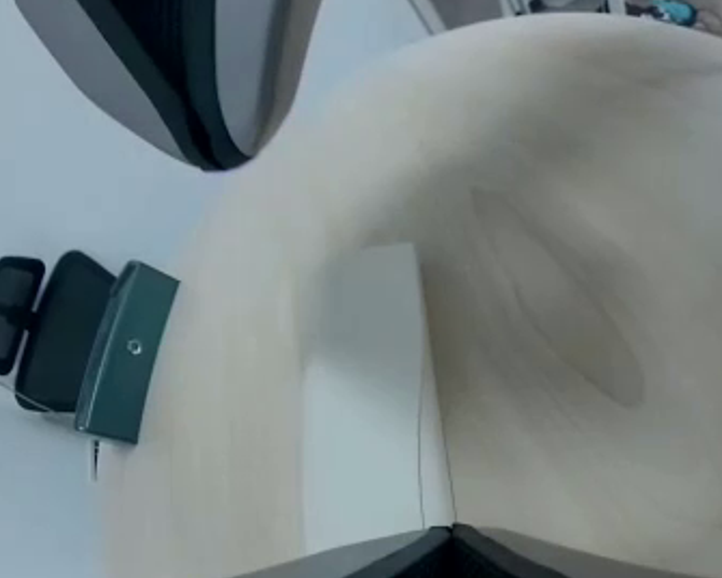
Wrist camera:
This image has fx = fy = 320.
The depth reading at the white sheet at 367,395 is 5.4 in.
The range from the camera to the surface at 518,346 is 4.6 in.
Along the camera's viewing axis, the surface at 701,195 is 3.7 in out.
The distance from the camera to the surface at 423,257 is 7.0 in.
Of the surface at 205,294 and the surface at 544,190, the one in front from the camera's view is the surface at 544,190.
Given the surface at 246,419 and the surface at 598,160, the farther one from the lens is the surface at 246,419.
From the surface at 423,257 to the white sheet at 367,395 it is 3.2 in.
